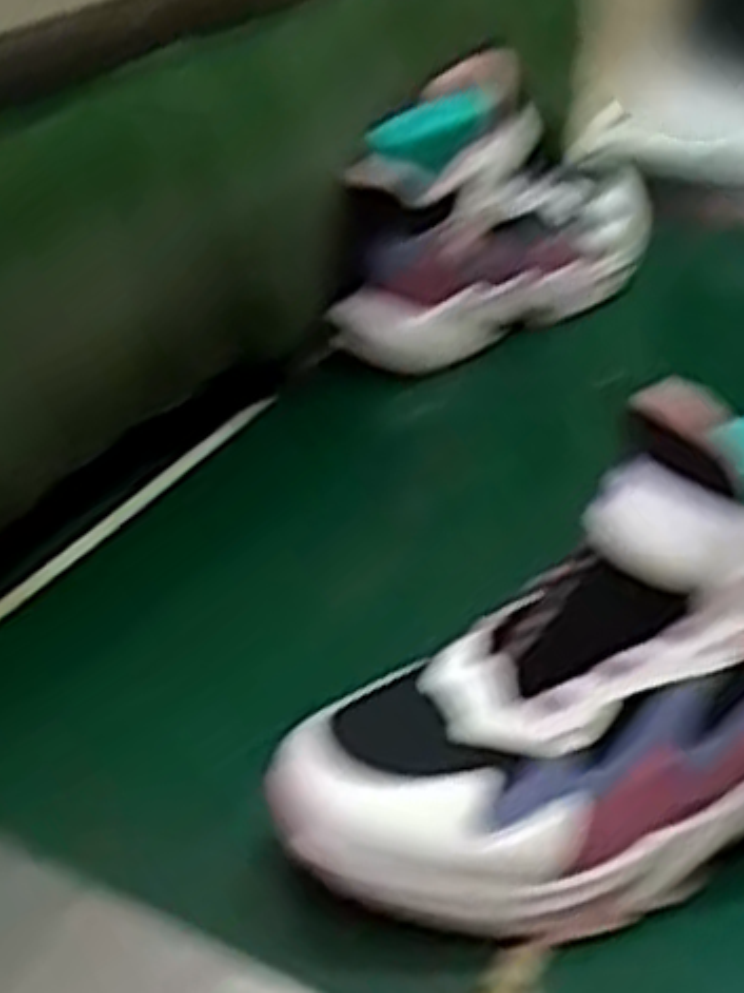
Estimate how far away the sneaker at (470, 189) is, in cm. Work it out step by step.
Edge pixels: (488, 44), (488, 347)
Real span parallel to the image plane ≈ 19.5 cm
Span in pixels = 347 - 44 = 303 px
Focal length ≈ 1400 px
Distance from the camera = focal length * real span / span in pixels = 1400 * 19.5 / 303 = 90.1 cm
